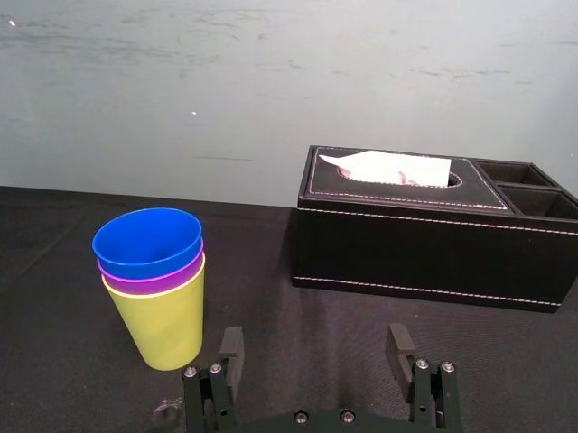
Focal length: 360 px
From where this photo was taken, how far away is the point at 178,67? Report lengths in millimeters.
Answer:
Around 637 mm.
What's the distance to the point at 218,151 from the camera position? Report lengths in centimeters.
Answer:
Around 71.2 cm.
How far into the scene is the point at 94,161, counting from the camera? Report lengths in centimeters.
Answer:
Around 75.7 cm.
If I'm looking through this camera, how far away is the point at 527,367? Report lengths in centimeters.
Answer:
Around 26.9 cm.
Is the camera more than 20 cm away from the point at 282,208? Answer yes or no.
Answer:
Yes.
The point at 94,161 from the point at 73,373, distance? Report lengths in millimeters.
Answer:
Around 620 mm.
